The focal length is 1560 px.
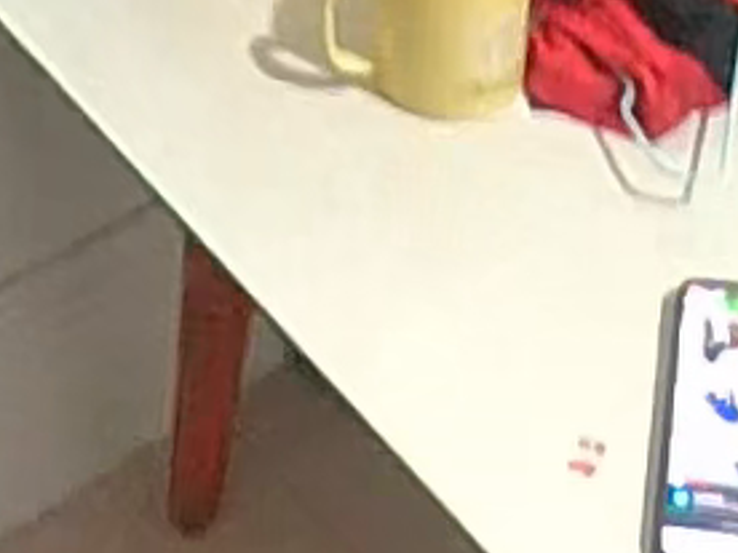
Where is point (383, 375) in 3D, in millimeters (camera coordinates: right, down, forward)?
(8, 49, 777)

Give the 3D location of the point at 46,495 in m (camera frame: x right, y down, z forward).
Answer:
(-0.307, 0.212, 1.533)

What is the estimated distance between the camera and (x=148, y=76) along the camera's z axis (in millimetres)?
918

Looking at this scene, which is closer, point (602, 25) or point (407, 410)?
point (407, 410)

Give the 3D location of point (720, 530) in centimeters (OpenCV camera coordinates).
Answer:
(15.9, 11.5, 69.2)

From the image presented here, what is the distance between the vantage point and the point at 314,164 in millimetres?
882

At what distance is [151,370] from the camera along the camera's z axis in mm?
1491

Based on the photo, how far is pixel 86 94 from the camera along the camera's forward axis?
2.983ft

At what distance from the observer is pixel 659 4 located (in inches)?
34.48

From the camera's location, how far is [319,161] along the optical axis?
0.884m

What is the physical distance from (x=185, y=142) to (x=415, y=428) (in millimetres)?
233

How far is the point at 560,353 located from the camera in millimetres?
788

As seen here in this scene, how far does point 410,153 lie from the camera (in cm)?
88.9

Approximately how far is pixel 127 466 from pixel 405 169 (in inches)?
28.60

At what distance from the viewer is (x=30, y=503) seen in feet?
5.032

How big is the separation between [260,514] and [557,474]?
0.801 metres

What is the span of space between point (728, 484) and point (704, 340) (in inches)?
3.41

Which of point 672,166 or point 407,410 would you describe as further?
point 672,166
